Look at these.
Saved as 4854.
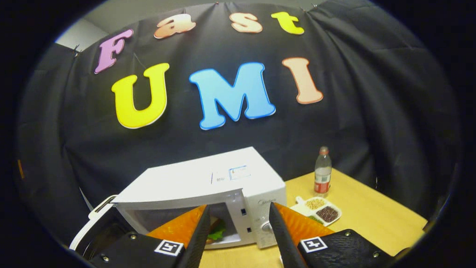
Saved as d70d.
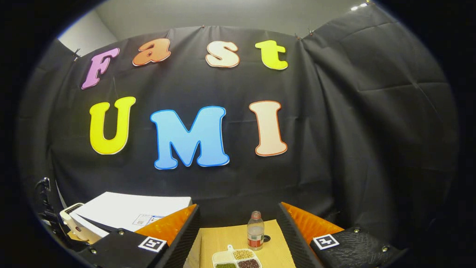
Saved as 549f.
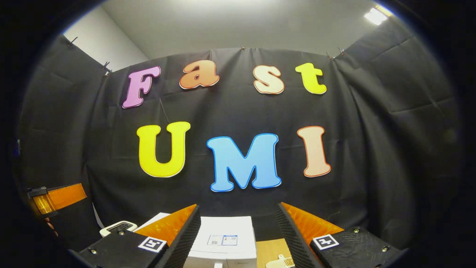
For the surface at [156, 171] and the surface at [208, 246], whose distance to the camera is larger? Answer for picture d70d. The surface at [156, 171].
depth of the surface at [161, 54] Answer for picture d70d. 608mm.
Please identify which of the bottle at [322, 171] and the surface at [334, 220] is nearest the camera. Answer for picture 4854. The surface at [334, 220].
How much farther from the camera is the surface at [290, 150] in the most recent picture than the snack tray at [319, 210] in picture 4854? 334mm.
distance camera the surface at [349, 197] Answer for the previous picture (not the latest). 506mm.
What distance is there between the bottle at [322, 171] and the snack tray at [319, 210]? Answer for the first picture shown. 151mm.
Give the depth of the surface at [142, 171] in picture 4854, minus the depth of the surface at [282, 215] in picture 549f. 438mm.
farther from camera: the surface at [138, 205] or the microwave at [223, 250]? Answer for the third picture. The surface at [138, 205].
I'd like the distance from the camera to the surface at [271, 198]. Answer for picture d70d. 656mm.
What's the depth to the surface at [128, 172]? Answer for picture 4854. 541mm.
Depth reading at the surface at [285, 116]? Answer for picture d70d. 728mm.
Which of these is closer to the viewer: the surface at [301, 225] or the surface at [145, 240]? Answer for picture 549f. The surface at [145, 240].
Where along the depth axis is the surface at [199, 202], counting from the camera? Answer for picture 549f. 631mm.
